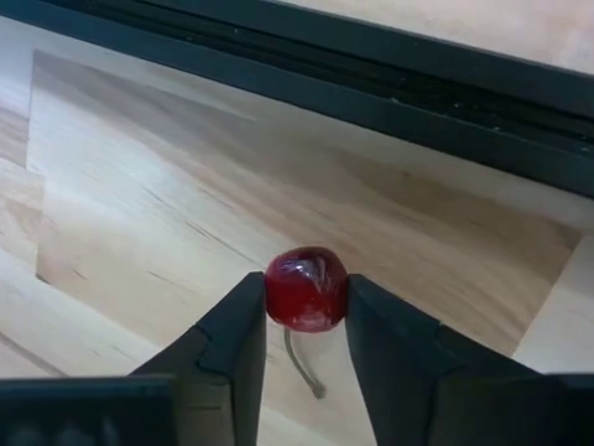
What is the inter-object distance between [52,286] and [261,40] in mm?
143

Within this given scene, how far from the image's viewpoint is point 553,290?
10.1cm

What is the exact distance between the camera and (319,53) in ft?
0.306

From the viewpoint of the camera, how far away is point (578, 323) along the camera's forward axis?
101 mm

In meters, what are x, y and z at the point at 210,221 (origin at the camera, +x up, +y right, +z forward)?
(0.001, -0.029, 0.132)

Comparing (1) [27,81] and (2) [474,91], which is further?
(1) [27,81]

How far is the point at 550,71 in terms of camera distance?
3.08 inches

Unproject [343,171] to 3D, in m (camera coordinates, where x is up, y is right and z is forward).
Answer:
(0.014, 0.013, 0.113)

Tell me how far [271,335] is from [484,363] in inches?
3.21

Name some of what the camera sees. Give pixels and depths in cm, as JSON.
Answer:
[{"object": "small glossy red cherry", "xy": [306, 288], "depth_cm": 10.1}]

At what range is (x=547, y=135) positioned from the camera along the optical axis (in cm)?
8.3

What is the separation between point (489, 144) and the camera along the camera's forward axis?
0.086m

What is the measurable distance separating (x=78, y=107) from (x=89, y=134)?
0.011 metres

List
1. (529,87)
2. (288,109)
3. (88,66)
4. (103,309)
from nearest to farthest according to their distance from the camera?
1. (529,87)
2. (288,109)
3. (88,66)
4. (103,309)

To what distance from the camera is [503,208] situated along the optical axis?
101mm

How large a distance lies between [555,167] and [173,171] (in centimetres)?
10.6

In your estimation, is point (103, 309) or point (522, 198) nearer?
point (522, 198)

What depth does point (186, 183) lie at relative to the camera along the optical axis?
5.23 inches
